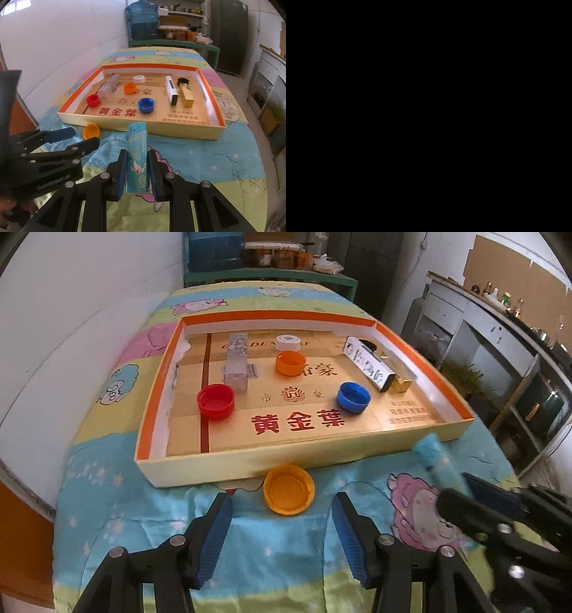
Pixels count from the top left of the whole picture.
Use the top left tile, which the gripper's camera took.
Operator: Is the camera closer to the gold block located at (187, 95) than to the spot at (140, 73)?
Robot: yep
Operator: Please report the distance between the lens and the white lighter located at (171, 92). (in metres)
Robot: 0.221 m
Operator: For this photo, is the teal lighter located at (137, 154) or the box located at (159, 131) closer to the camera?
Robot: the teal lighter
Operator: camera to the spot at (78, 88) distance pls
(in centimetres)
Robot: 24.9 cm
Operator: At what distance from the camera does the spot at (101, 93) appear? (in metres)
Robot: 0.247 m
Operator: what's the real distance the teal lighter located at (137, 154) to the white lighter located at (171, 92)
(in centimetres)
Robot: 14.8 cm
